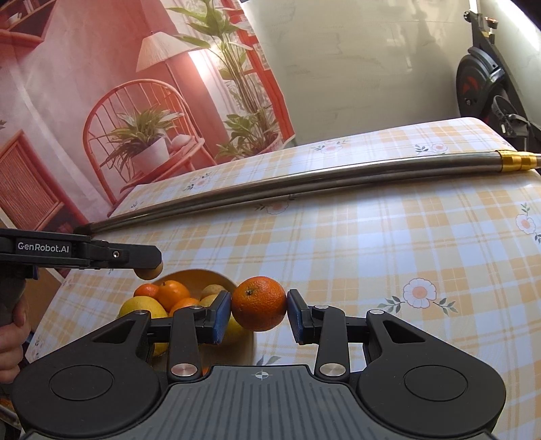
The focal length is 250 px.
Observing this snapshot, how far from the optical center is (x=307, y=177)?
326 mm

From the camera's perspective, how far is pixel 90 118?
612mm

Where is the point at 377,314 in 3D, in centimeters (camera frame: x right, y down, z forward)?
(4.5, 3.0, 8.5)

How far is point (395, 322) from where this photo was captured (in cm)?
7.8

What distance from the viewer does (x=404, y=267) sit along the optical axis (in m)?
0.206

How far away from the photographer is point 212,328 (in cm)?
9.0

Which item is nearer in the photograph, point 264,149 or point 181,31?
point 181,31

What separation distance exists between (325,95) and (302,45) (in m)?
0.304

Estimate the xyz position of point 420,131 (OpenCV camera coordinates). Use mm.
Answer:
(290, -189, 356)

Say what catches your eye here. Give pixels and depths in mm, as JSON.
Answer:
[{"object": "long steel pole", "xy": [304, 184], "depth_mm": 332}, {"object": "wooden bowl", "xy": [216, 279], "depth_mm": 255}, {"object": "orange", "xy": [259, 303], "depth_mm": 125}, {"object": "bench", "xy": [423, 236], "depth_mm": 218}]

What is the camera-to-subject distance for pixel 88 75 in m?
0.549

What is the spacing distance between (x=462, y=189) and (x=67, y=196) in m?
0.956

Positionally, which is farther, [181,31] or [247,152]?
[247,152]

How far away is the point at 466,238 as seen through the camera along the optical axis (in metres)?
0.191

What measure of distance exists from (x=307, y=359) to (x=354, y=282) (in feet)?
0.272

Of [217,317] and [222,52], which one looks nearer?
[217,317]

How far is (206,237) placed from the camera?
0.360m

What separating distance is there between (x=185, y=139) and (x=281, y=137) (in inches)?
20.22
